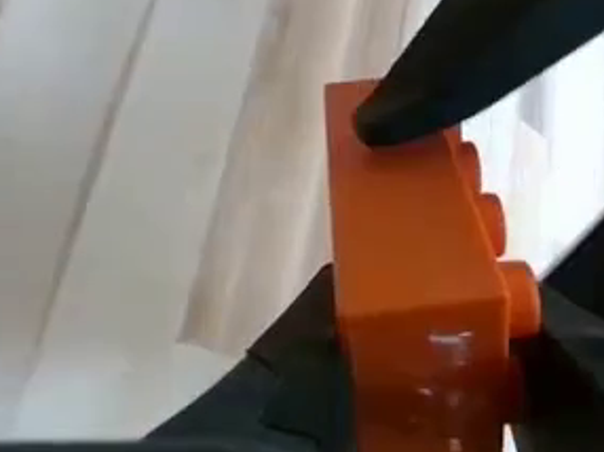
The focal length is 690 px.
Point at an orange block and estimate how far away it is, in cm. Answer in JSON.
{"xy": [433, 303], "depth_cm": 8.3}
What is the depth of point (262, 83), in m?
0.274
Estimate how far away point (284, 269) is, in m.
0.266
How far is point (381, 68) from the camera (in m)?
0.329
